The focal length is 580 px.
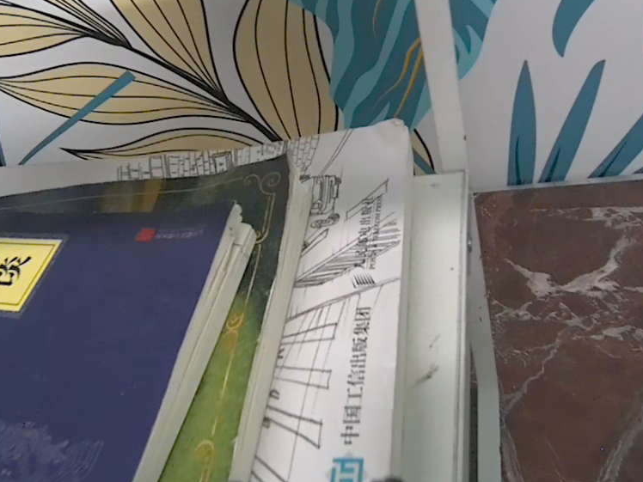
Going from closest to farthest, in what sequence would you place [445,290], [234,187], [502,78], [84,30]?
[445,290] < [234,187] < [502,78] < [84,30]

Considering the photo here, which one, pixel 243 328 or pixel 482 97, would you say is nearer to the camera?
pixel 243 328

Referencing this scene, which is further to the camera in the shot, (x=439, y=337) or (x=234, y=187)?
(x=234, y=187)

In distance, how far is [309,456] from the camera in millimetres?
169

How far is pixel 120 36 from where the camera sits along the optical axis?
490mm

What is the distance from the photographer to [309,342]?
194 millimetres

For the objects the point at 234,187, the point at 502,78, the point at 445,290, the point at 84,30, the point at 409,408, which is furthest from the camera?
the point at 84,30

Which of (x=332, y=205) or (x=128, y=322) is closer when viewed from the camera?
(x=128, y=322)

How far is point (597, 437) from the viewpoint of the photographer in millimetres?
346

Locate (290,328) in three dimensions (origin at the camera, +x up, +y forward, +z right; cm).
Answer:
(-2.6, 19.9, -1.1)

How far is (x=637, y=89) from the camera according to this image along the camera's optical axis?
17.65 inches

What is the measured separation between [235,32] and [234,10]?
1.8cm

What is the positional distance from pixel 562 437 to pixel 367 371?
22.0 cm

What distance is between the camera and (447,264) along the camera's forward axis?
0.712 feet

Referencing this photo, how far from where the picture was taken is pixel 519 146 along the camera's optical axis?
1.631 ft

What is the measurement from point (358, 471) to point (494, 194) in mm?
371

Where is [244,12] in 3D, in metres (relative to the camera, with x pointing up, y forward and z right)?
(0.176, 0.457, -0.064)

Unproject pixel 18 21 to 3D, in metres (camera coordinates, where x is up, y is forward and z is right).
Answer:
(0.184, 0.495, -0.272)

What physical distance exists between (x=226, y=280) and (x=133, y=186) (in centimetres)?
7.6

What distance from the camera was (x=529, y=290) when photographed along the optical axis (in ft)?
1.386

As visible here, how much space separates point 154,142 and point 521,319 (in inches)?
14.39

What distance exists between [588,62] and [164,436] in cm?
41.2

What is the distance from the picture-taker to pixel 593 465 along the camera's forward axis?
33.7 cm
